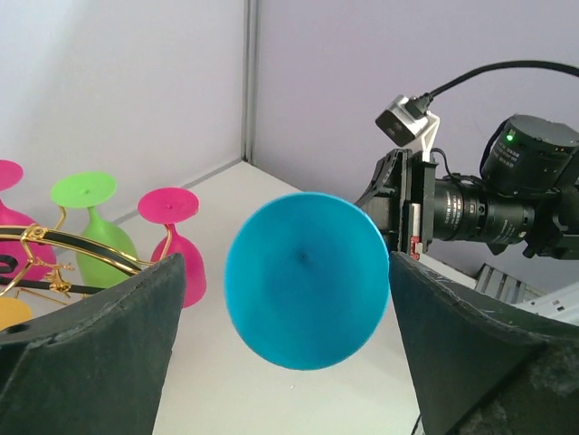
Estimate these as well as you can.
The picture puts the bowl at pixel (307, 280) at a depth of 7.6 inches.
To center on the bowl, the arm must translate right.
